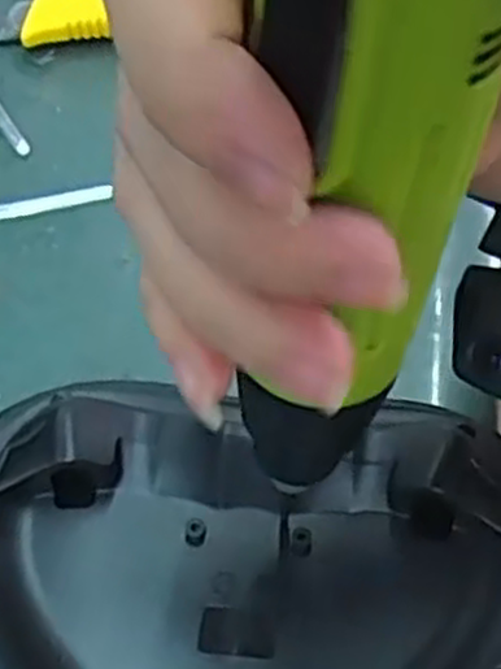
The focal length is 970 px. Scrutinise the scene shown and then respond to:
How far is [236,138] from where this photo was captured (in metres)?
0.13

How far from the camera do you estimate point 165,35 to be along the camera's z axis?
12.8cm

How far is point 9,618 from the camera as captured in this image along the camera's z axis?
27.3 cm

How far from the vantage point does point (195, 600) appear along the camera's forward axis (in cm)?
28.6

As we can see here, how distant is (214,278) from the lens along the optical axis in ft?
0.52

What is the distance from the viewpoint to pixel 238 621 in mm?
282

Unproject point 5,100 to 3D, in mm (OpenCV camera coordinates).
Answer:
(-111, -106, 443)

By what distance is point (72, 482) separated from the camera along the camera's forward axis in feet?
0.98

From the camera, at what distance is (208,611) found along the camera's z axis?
0.28m

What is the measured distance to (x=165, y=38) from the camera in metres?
0.13
